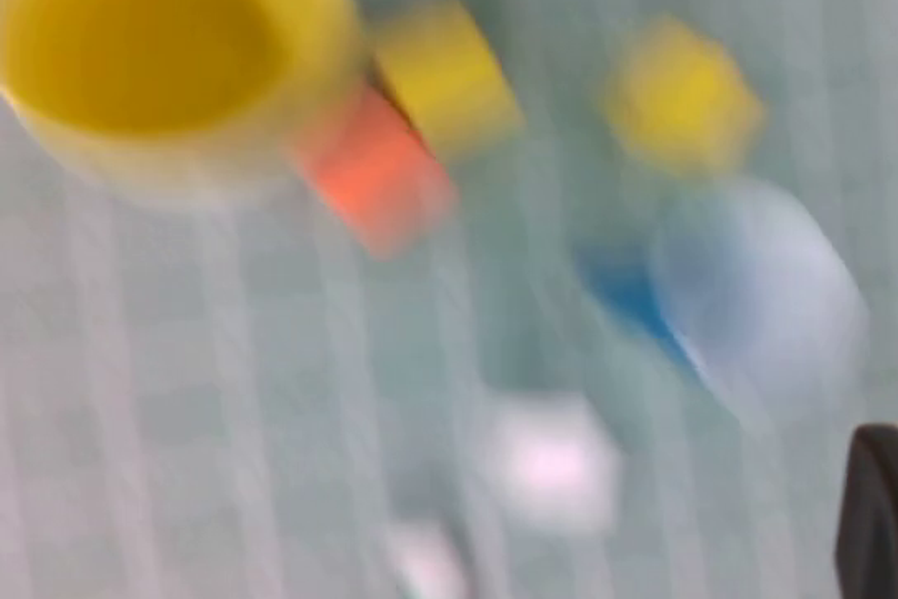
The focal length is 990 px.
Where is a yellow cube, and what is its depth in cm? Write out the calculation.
Pixel: (441, 73)
Endpoints: (411, 14), (478, 147)
Apparent size = √((478 - 411)² + (147 - 14)²) = 149 px
Actual size ≈ 5.7 cm
Distance = focal length × actual size / apparent size = 990 × 5.7 / 149 = 37.9 cm
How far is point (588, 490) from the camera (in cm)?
41.1
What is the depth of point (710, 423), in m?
0.427
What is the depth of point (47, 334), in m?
0.346
